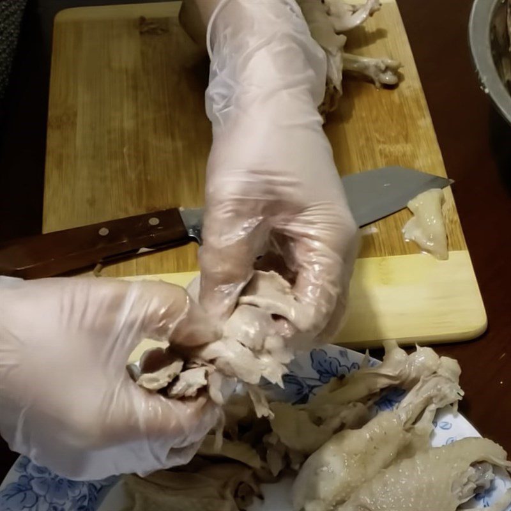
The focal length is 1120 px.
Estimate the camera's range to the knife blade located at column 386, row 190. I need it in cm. It's roughly 92.4 cm from the lens.
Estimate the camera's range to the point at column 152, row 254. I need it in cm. It's roughly 90.8 cm from the lens.
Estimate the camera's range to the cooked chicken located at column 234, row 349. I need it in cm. It's roughly 67.6 cm from the lens.
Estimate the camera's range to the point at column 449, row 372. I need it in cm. It's roughly 81.3 cm from the lens.
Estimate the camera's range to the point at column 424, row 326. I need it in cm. It's roughly 86.9 cm from the lens.
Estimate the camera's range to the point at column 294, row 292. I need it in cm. It's roughly 71.9 cm from the lens.
